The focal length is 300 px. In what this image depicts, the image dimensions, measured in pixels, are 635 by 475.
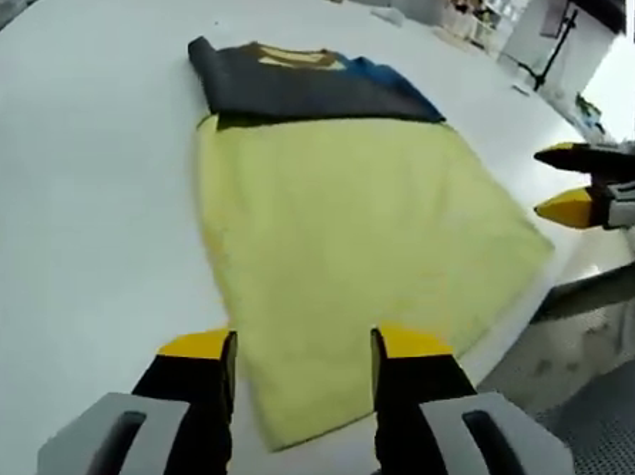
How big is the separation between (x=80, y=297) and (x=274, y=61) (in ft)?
1.153

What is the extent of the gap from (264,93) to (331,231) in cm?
17.1

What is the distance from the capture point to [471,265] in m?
0.237

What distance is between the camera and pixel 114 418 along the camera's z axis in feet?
0.167

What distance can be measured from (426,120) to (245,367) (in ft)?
1.234

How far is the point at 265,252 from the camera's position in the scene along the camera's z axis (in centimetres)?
18.6

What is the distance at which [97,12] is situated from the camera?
13.50 inches

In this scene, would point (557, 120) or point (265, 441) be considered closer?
point (265, 441)

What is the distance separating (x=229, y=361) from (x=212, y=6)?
66.2 centimetres

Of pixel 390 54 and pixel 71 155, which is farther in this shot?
pixel 390 54

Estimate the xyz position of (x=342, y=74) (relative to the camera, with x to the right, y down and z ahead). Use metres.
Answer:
(0.036, -0.225, 0.376)

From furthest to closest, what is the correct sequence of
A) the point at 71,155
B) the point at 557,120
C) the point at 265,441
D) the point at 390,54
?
the point at 557,120
the point at 390,54
the point at 71,155
the point at 265,441

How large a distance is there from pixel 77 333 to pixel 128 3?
661 millimetres

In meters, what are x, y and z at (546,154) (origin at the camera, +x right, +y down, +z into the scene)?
(0.249, -0.080, 0.249)

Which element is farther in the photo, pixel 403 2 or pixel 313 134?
pixel 403 2

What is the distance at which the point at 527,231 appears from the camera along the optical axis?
303 mm

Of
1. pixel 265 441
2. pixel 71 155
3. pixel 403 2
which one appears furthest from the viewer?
pixel 403 2

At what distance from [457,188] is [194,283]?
273 millimetres

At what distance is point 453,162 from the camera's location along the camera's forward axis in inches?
13.07

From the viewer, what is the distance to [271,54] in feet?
1.167

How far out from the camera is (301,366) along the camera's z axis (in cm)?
15.2

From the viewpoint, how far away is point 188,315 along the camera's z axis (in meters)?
0.149

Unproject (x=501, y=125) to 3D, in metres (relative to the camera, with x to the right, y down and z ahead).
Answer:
(0.388, -0.218, 0.513)
